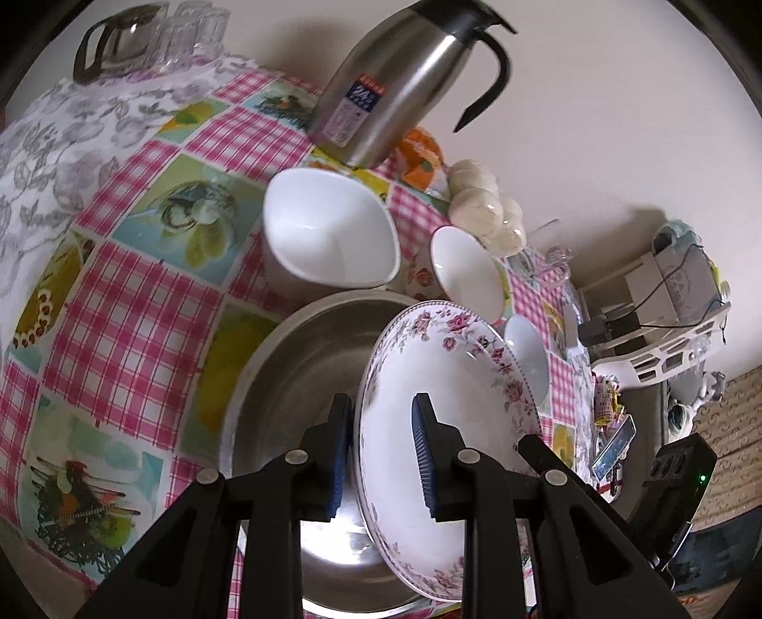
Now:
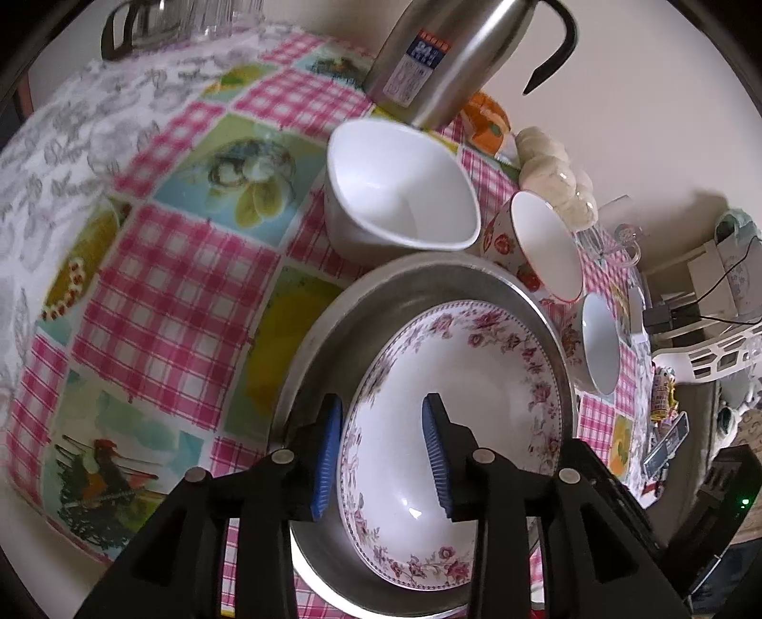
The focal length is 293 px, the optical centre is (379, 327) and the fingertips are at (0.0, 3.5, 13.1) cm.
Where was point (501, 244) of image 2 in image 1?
[422, 277]
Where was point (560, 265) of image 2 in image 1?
[480, 292]
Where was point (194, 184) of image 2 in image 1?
[149, 226]
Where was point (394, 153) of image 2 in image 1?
[324, 198]
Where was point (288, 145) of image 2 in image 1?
[232, 188]
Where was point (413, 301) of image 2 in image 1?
[334, 338]
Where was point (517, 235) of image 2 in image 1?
[435, 269]
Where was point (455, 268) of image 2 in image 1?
[376, 303]
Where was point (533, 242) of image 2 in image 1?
[453, 273]
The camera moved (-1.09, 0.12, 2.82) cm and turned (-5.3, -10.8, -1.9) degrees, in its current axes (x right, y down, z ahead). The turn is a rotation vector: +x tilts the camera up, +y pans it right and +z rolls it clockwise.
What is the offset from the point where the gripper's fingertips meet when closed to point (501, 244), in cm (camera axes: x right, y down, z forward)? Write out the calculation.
In image 1: (422, 277)
Lens distortion: too large to triangulate
Estimated depth ≈ 22.1 cm
Right of the camera ≈ 10.1 cm
Down from the camera ≈ -6.9 cm
Offset = (right, down, depth) − fingertips = (10.1, -6.9, 22.1) − (0.0, 3.5, 13.1) = (10.1, -10.4, 9.0) cm
Between the fingers? no
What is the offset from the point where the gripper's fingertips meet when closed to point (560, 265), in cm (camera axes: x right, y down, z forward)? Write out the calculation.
In image 1: (480, 292)
Lens distortion: too large to triangulate
Estimated depth ≈ 26.1 cm
Right of the camera ≈ 19.0 cm
Down from the camera ≈ -6.5 cm
Offset = (right, down, depth) − fingertips = (19.0, -6.5, 26.1) − (0.0, 3.5, 13.1) = (19.0, -10.0, 13.0) cm
Between the fingers? no
